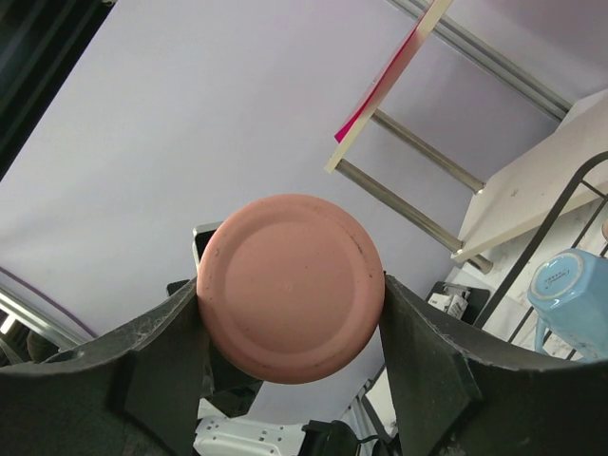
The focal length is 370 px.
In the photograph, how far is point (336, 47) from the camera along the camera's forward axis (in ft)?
2.61

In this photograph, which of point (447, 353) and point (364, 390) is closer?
point (447, 353)

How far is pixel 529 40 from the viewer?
0.70m

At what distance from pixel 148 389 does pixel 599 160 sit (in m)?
0.47

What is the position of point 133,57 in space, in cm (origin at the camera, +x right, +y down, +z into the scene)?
(-36.1, -36.6, 78.7)

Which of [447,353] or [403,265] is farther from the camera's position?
[403,265]

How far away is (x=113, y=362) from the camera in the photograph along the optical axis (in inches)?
2.58

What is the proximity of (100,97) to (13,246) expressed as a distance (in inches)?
14.80

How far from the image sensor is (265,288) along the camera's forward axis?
0.393ft

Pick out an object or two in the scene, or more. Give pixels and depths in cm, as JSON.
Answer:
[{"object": "light-blue mug", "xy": [570, 285], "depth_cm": 28.3}]

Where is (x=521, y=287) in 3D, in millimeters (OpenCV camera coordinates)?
(329, 88, 553)

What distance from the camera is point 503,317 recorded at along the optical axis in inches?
21.56

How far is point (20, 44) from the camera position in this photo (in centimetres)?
187.0

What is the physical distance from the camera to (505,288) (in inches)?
15.64

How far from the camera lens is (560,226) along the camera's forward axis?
1.821 feet

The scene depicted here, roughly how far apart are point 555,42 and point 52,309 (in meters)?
1.14

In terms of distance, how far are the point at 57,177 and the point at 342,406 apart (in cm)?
80.7

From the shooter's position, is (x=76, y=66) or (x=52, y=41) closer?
(x=76, y=66)
